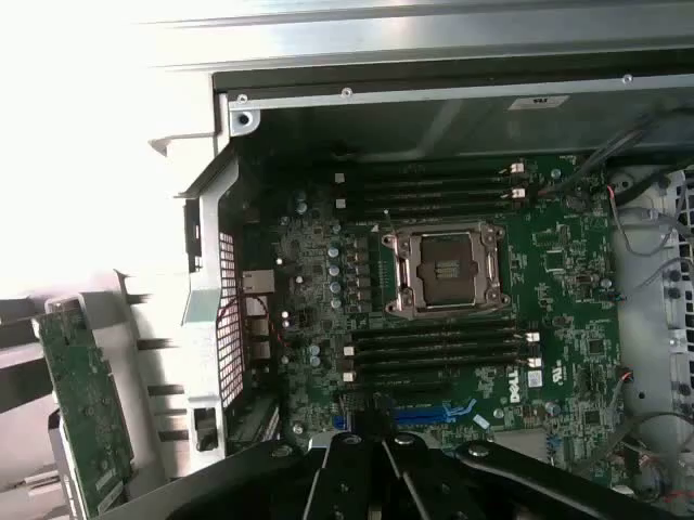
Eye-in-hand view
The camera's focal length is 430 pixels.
The depth of point x=23, y=181 minus the depth of point x=132, y=74 comes out to 0.166 m.
The distance between the camera and the processor socket at x=447, y=272 comes out to 0.351 m.
Taking depth into account, point x=400, y=304 and point x=401, y=349 are 0.036 m apart.
The camera depth at the motherboard at x=564, y=369 is 0.354 m.
Along the camera's viewing axis, point x=598, y=271 is 0.357 m out.
distance from the motherboard at x=564, y=369 to the processor socket at x=447, y=272 is roughly 0.129 m
The distance separating point x=179, y=428 and point x=598, y=271 is roughly 0.380 m.
The distance between the camera and point x=179, y=428 comes out to 0.364 m.
